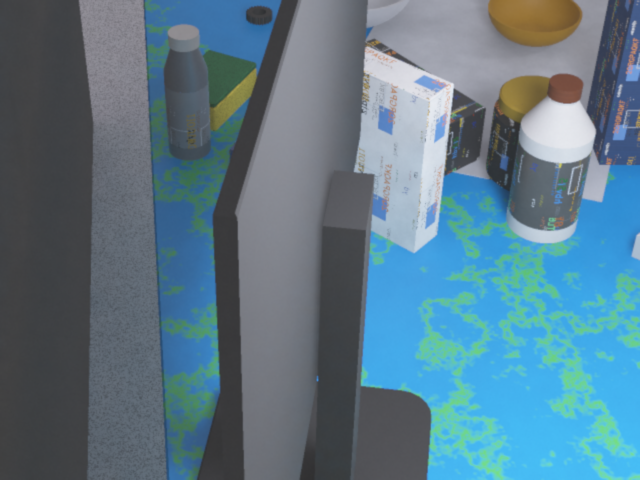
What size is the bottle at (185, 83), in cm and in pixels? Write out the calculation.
Physical size ~ 14.1 cm
Edge pixels: (182, 25), (190, 160)
Size in the image = sqrt((190 - 182)**2 + (160 - 25)**2) = 135 px
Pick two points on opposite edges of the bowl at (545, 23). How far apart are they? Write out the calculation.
Physical size ~ 10.1 cm
Edge pixels: (492, 23), (579, 23)
Size in the image = 579 - 492 = 87 px
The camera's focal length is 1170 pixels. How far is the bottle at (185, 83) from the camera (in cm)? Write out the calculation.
Depth = focal length * physical size / size in the image = 1170 * 14.1 / 135 = 122.2 cm
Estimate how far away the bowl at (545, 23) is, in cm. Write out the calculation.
Depth = focal length * physical size / size in the image = 1170 * 10.1 / 87 = 135.8 cm
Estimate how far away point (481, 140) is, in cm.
119.4
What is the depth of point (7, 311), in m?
1.007
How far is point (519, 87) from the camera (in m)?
1.138
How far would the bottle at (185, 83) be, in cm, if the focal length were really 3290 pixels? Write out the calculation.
Depth = focal length * physical size / size in the image = 3290 * 14.1 / 135 = 343.6 cm
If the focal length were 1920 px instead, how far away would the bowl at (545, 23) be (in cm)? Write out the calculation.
Depth = focal length * physical size / size in the image = 1920 * 10.1 / 87 = 222.9 cm
